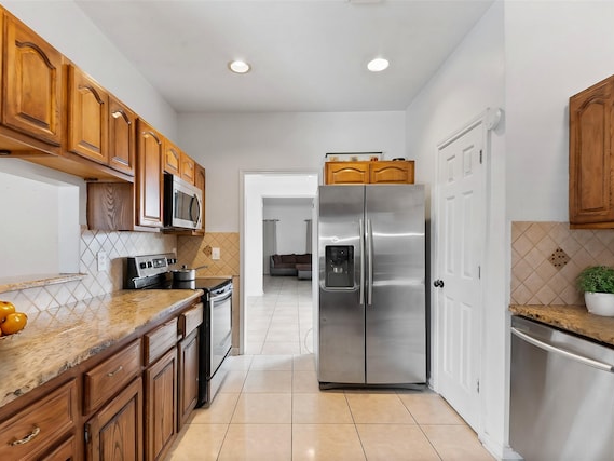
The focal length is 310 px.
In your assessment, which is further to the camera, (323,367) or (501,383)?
(323,367)

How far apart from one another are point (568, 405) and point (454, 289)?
984mm

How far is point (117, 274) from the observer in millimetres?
2266

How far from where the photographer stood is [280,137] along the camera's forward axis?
11.4 feet

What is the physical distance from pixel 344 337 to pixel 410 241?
39.0 inches

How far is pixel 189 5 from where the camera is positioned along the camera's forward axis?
73.4 inches

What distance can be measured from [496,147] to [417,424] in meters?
1.92

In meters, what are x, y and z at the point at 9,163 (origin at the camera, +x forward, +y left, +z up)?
(1.41, 1.42, 0.32)

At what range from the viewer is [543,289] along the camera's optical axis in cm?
185

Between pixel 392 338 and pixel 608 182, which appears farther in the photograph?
pixel 392 338

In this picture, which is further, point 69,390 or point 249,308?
point 249,308

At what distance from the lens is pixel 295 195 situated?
6.85 metres

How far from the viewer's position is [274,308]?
18.5 ft

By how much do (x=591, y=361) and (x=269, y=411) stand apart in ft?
6.36

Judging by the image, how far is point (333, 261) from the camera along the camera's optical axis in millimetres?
2689

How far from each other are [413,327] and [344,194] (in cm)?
127

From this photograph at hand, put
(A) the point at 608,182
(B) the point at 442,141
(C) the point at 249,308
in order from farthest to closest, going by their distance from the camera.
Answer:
(C) the point at 249,308
(B) the point at 442,141
(A) the point at 608,182

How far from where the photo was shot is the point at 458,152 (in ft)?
7.77

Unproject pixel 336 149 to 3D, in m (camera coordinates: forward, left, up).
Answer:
(3.50, -0.32, 0.91)

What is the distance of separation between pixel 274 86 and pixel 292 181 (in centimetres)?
404

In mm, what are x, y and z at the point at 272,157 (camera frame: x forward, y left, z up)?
(3492, 397, 827)

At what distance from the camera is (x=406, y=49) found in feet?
7.78

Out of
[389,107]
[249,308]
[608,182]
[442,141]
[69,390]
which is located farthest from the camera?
[249,308]
